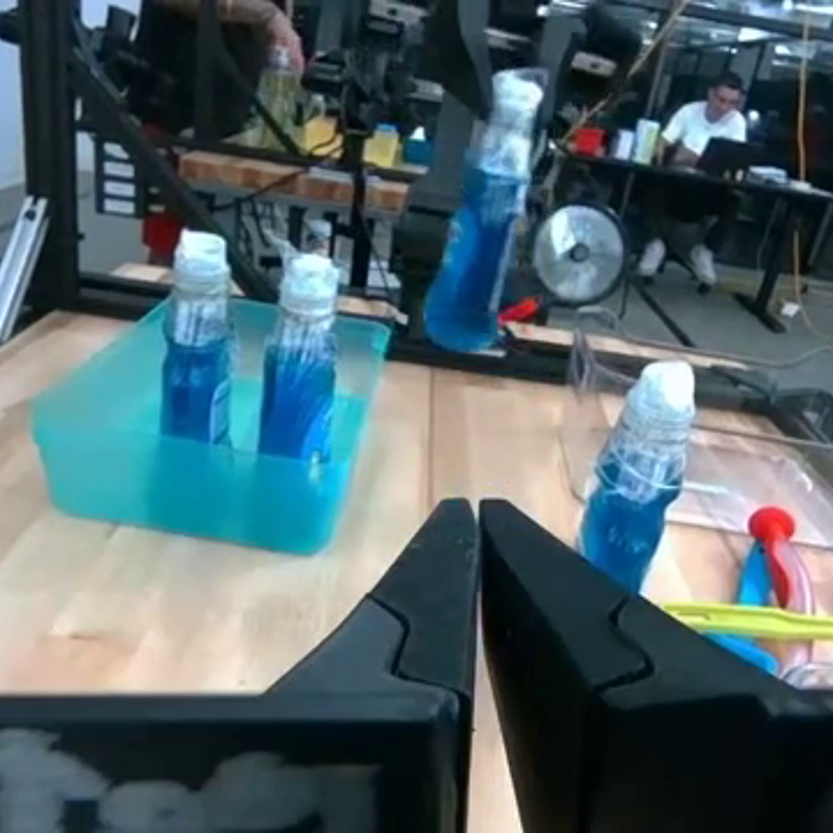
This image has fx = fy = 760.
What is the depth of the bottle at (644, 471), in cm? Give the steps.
Physical size ≈ 3.9 cm
Edge pixels: (600, 454), (681, 486)
Size in pixels = √((681 − 600)² + (486 − 454)²) = 87 px
Distance = focal length × physical size ÷ size in pixels = 760 × 3.9 ÷ 87 = 34.1 cm
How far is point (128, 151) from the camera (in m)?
0.695
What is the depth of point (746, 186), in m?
3.927
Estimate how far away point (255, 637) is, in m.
0.384
